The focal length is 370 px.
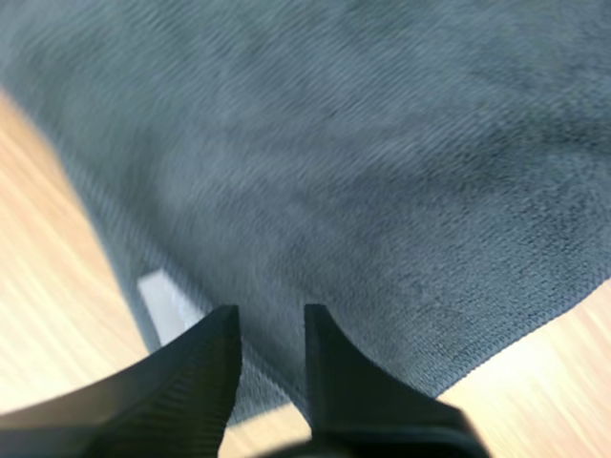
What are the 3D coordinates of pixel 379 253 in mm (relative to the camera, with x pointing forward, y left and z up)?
(141, -26, -10)

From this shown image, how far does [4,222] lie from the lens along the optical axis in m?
0.150

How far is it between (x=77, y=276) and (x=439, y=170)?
14.9cm

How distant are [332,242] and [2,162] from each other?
13.7 cm

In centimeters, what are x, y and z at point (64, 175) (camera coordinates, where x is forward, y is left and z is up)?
(14.8, 10.0, 2.1)

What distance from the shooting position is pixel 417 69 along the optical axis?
139mm

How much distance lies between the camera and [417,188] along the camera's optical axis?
0.139m

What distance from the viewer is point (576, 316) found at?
147mm

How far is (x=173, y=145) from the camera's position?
13.8cm

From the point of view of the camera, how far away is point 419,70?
0.139 metres

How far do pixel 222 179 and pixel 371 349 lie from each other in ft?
0.280

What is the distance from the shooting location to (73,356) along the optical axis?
0.496 ft

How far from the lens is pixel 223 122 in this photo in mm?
137

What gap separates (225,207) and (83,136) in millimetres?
62

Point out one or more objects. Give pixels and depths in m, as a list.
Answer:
- towel (363, 171): 0.138 m
